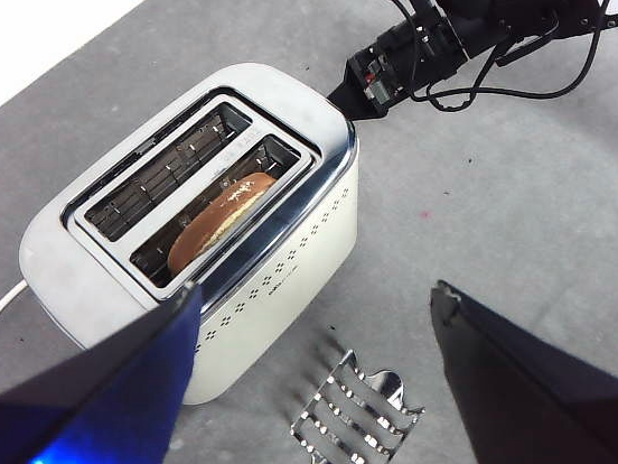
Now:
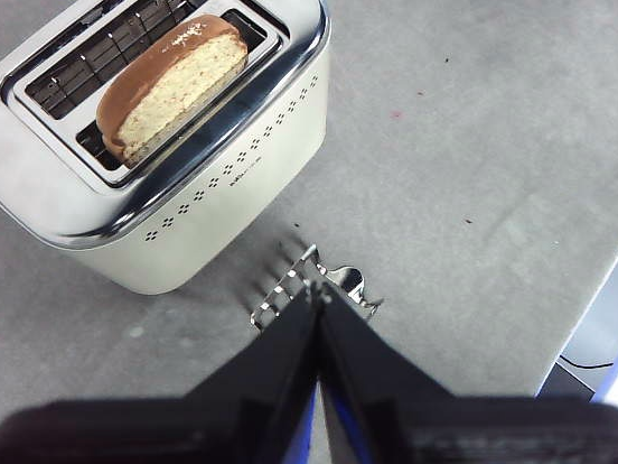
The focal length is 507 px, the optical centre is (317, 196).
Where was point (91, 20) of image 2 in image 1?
[144, 150]
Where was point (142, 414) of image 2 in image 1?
on the gripper
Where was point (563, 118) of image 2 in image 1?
[591, 212]
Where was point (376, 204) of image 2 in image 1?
[411, 304]
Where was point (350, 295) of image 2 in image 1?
[391, 400]
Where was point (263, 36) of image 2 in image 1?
[297, 156]
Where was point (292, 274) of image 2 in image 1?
[331, 380]
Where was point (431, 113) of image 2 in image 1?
[459, 212]
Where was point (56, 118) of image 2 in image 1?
[111, 239]
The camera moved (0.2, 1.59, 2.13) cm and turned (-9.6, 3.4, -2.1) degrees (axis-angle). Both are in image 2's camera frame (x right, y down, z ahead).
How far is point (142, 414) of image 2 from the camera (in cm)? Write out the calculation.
Match in image 1: it moves with the camera, so can't triangulate
Depth ~ 5.5 cm
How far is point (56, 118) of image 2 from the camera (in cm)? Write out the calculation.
Match in image 1: (111, 239)
Lens distortion: small
Corrected for the turn = (111, 239) rotated by (9.6, -3.4, 2.1) degrees = (75, 145)
Parallax in y = 145 - 118 = 27 px
Pixels from centre = 145 - 196 = -51 px
Depth = (focal length * move down - pixels from centre * move ahead) / parallax = (507 * 1.59 - (-51) * 2.13) / 27 = (806.13 - (-108.63)) / 27 = 914.76 / 27 = 33.9 cm
